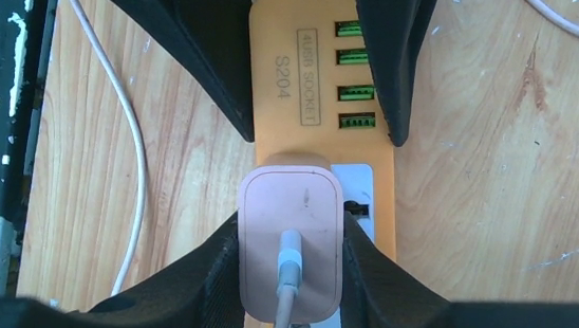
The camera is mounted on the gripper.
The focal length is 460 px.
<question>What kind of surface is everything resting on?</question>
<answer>It's all resting on a light brown surface with a wood grain look.</answer>
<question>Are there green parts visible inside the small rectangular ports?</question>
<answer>Yes, there are.</answer>
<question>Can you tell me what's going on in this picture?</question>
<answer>A pale pink plug with a light-coloured cord sits on an orange-tan power strip that has a row of small ports and the label "4USB SOCKET". Black gripper fingers reach in from the top and bottom of the view. Thin white cords run along the left side and the top right corner.</answer>
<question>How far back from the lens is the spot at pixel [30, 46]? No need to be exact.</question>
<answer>0.21 m</answer>
